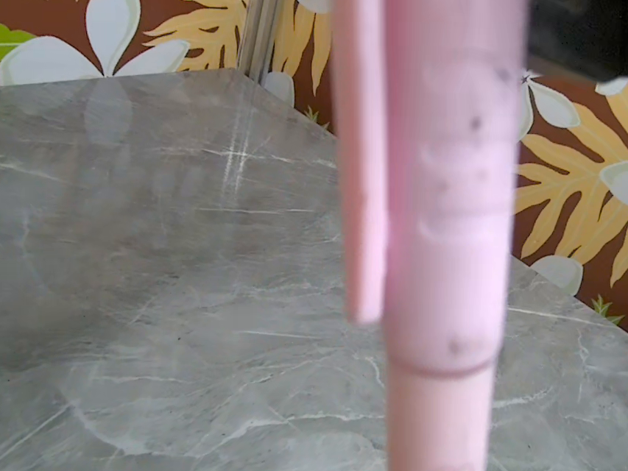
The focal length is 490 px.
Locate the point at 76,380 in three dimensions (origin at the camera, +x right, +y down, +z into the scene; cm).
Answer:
(-13.6, 8.3, 33.0)

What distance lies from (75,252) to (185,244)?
0.254 feet

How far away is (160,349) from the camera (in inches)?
14.19

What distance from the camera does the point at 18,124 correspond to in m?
0.521

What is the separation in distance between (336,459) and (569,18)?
11.52 inches

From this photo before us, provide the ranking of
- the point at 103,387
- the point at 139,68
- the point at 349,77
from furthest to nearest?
1. the point at 139,68
2. the point at 103,387
3. the point at 349,77

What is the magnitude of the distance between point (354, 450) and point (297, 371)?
0.231ft

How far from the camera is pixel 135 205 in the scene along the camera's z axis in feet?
1.559

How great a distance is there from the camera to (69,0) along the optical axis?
58.0 cm

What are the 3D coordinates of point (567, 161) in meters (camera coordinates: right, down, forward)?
(0.319, -0.088, 0.577)

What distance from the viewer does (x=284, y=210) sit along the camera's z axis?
53.5 cm

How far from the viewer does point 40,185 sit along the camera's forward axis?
46.3 cm

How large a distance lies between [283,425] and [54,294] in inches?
6.92

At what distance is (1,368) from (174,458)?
0.110 meters

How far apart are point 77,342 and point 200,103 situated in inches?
14.89

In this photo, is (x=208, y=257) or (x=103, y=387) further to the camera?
(x=208, y=257)

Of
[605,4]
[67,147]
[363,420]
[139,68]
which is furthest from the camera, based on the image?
[139,68]

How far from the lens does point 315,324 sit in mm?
414

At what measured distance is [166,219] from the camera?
18.59 inches

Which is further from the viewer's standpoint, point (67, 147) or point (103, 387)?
point (67, 147)

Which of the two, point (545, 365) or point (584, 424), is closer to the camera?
point (584, 424)

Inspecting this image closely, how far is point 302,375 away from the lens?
0.371 meters

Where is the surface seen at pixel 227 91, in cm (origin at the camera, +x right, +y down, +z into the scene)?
(-10.3, -17.6, 71.3)
